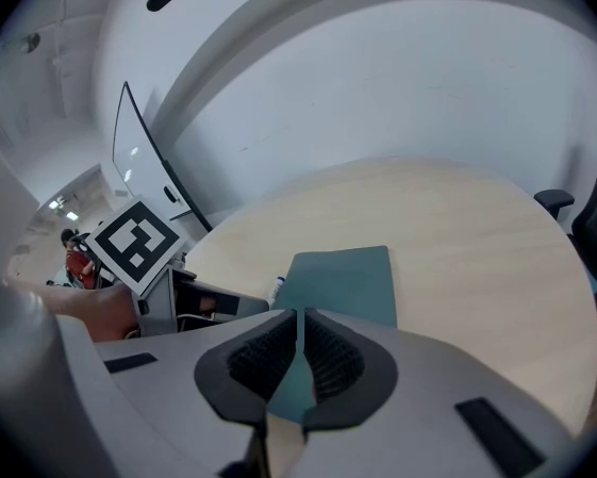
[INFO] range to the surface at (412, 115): 43.4 centimeters
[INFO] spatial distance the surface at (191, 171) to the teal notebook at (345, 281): 155.4 centimeters
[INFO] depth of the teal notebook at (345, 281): 21.5 centimeters
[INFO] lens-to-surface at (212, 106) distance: 71.6 centimeters
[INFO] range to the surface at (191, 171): 119.5 centimeters
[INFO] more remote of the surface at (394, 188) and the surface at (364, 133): The surface at (364, 133)
